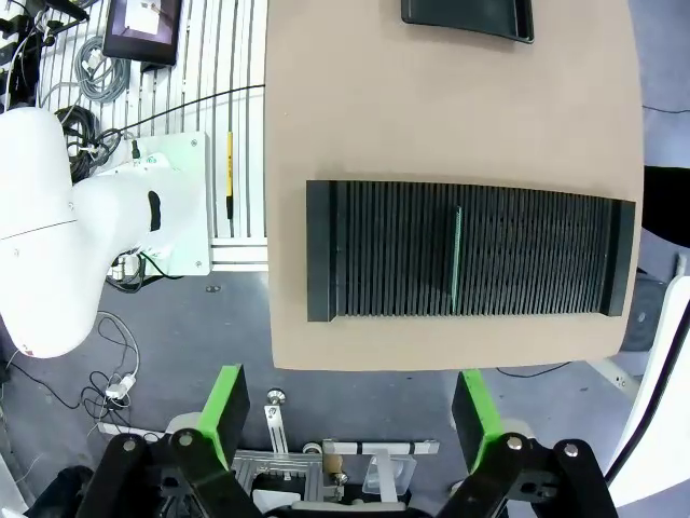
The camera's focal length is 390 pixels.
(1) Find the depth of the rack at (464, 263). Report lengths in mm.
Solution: Approximately 498 mm.
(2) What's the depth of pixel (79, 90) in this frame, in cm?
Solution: Approximately 56.7 cm.
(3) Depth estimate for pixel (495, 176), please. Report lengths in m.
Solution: Approximately 0.493 m.
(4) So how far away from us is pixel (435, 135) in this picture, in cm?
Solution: Approximately 48.2 cm.
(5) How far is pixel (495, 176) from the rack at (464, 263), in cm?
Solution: Approximately 13.0 cm.
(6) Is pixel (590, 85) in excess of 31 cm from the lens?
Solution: Yes.
